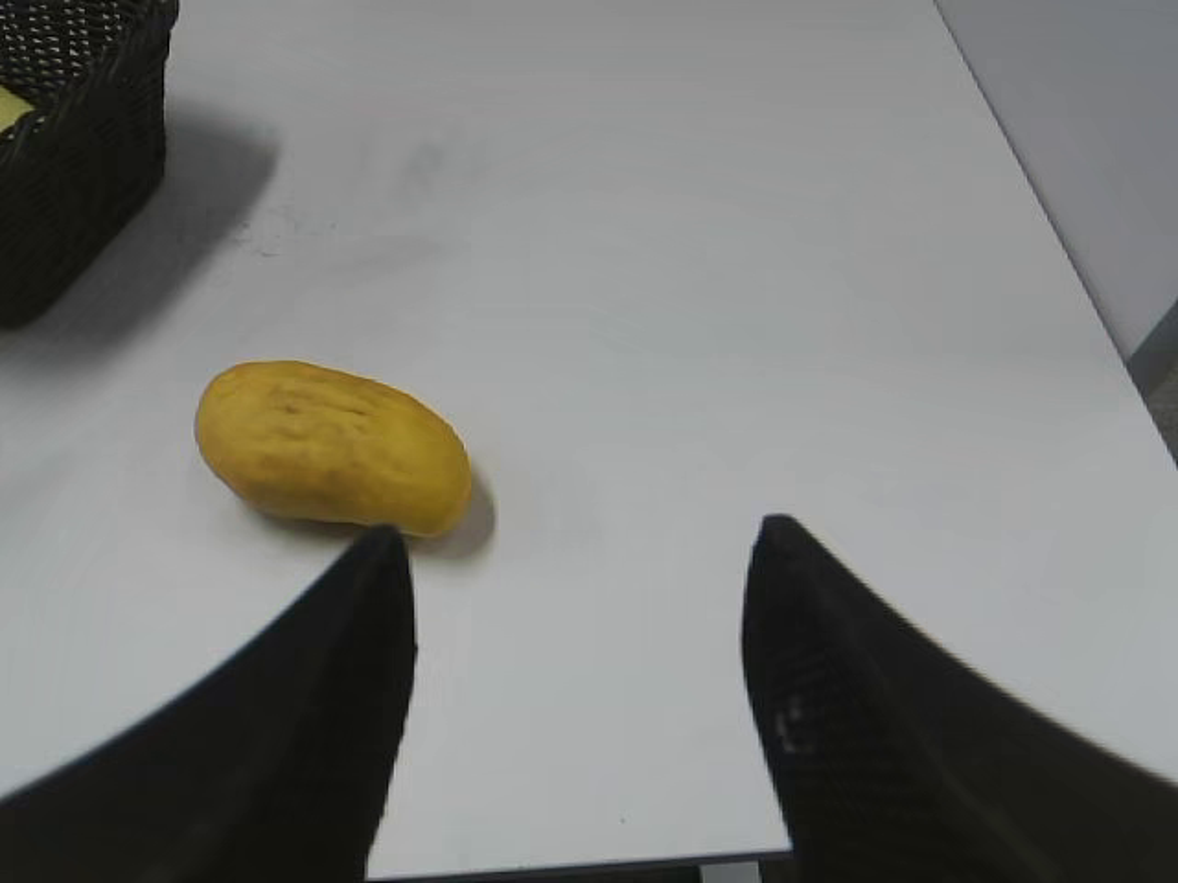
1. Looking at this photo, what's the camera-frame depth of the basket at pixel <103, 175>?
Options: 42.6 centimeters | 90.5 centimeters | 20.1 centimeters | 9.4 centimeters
42.6 centimeters
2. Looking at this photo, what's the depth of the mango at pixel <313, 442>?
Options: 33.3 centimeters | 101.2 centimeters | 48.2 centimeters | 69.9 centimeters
33.3 centimeters
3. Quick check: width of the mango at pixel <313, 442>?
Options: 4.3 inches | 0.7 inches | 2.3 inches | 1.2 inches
2.3 inches
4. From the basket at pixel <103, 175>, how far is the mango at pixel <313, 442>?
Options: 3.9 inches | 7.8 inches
7.8 inches
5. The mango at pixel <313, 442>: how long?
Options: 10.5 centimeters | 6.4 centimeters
10.5 centimeters
